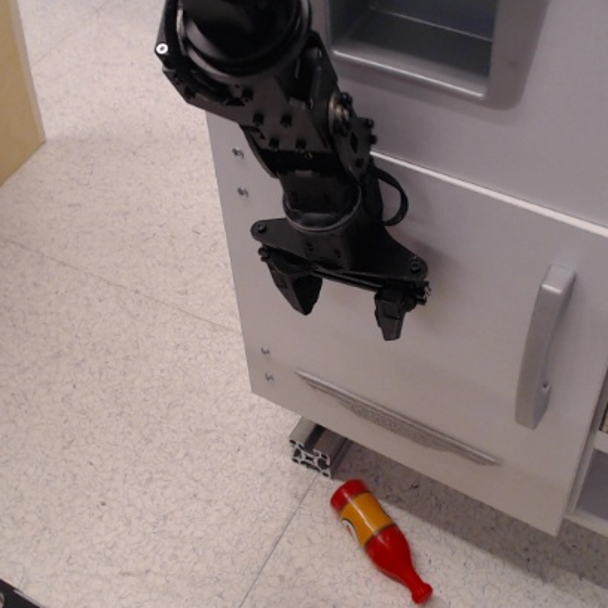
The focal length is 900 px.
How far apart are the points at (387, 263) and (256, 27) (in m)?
0.205
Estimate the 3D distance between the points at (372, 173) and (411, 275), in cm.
5.7
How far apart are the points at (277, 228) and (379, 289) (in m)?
0.067
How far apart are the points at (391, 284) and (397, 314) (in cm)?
1.9
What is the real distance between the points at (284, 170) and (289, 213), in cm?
3.4
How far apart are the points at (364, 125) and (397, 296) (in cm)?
9.9
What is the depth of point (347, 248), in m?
0.468
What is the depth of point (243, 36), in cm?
30.8
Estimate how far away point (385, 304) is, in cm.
48.9
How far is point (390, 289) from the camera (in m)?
0.489
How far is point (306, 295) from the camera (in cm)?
54.3
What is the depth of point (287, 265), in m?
0.513
